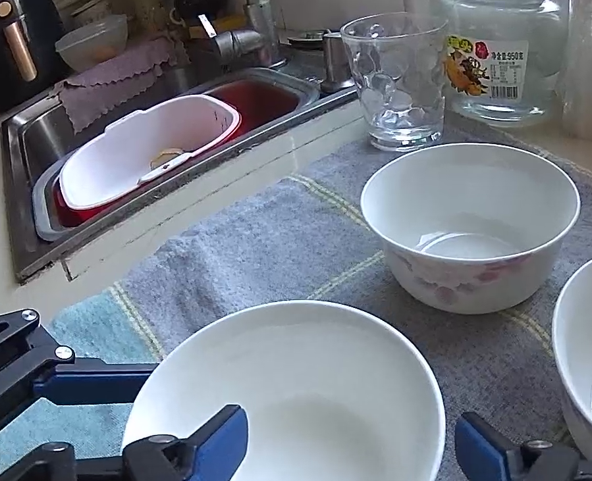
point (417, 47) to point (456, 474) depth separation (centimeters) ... 14
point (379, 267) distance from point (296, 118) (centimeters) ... 23
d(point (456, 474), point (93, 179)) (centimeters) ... 53
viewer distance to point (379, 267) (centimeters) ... 28
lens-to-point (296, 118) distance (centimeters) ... 46
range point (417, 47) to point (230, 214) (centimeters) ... 18
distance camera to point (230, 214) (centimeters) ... 35
